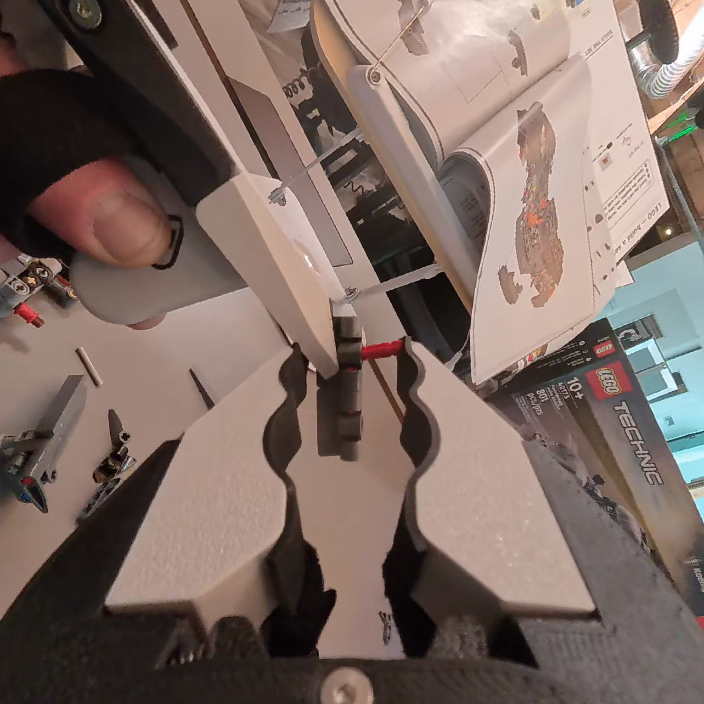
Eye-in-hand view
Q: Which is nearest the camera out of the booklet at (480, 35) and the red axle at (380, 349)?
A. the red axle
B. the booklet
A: A
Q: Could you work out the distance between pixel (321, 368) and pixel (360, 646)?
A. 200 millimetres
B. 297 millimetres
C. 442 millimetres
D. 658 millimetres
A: B
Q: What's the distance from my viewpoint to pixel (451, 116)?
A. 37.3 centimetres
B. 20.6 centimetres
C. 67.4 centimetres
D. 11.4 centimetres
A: A
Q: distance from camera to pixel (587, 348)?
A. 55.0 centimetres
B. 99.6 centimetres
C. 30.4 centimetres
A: A
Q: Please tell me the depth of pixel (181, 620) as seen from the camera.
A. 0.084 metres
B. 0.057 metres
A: B
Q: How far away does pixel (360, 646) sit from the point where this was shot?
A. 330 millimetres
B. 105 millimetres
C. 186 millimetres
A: A
